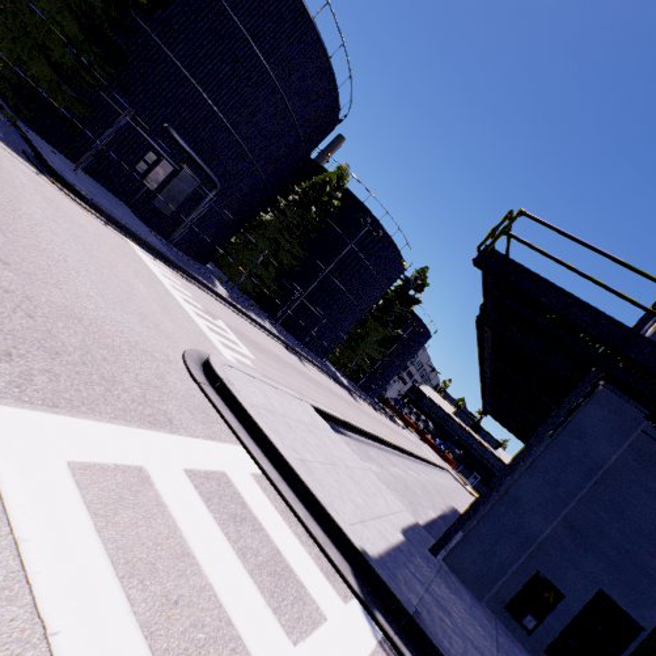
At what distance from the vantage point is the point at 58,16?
12.0m

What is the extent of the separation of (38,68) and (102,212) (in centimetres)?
483

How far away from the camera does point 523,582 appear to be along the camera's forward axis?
8610mm

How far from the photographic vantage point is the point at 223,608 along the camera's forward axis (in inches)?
125

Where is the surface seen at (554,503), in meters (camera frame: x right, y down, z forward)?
(4.45, 3.46, 8.68)

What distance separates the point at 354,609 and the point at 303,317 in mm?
31508

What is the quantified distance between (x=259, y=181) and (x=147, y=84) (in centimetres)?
754

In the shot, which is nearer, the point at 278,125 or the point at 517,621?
the point at 517,621

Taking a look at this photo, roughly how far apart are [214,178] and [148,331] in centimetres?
1475

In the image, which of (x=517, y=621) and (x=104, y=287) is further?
(x=517, y=621)

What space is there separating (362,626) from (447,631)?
5.84 feet

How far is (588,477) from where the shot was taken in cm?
864

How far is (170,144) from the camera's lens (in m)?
18.0

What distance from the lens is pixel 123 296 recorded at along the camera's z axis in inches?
300

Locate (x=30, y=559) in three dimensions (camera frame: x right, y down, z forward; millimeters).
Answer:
(-1647, 1276, 2280)

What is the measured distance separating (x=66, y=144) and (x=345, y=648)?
19.3 meters

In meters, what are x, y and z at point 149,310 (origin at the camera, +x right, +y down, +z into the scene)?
(-3.59, -0.35, 8.22)

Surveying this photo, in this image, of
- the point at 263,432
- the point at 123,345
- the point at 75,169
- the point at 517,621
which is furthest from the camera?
the point at 75,169

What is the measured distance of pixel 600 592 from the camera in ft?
26.8

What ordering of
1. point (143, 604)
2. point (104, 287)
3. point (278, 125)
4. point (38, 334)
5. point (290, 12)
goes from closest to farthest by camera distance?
point (143, 604) < point (38, 334) < point (104, 287) < point (290, 12) < point (278, 125)

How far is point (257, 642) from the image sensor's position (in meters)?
3.18

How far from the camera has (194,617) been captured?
2.89 m

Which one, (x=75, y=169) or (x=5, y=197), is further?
(x=75, y=169)
